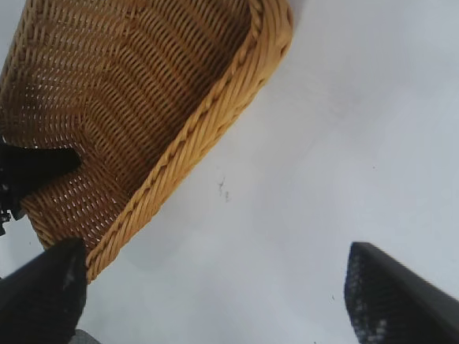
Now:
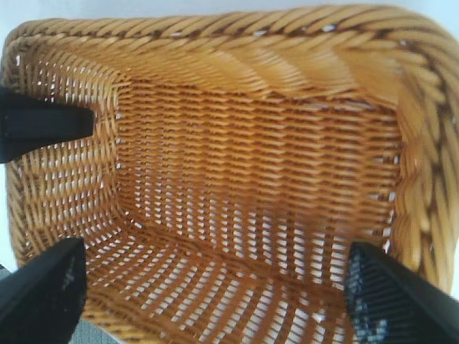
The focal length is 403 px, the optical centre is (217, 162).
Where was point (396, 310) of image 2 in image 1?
on the gripper
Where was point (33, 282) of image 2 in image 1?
on the gripper
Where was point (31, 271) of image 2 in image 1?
on the gripper
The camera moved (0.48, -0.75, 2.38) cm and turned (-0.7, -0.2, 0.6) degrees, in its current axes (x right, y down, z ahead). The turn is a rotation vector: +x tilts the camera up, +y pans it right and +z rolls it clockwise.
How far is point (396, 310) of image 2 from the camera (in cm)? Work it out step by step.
In image 1: it moves with the camera, so can't triangulate
Depth by eye: about 9.3 cm
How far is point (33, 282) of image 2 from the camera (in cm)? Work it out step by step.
In image 1: it moves with the camera, so can't triangulate
Depth by eye: about 9.0 cm
